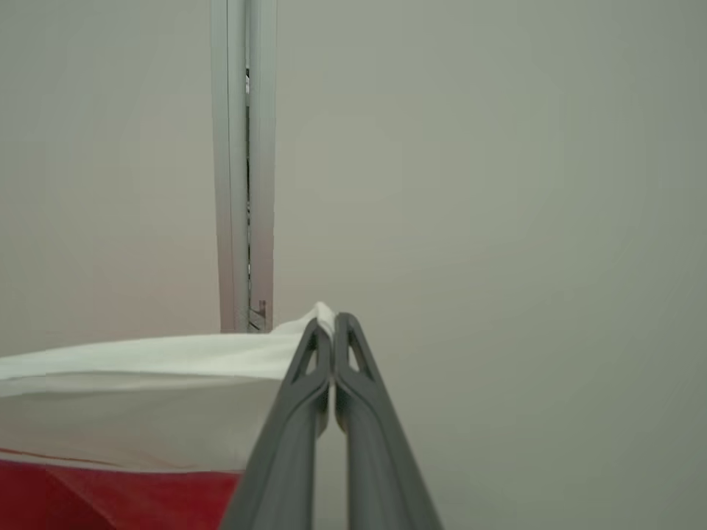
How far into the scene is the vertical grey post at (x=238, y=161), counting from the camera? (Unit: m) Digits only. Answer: 0.436
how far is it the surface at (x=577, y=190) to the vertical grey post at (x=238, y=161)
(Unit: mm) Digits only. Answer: 402
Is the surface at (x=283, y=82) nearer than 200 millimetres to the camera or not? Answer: no
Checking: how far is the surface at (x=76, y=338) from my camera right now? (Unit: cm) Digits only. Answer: 46.8
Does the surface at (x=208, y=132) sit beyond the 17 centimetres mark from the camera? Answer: yes
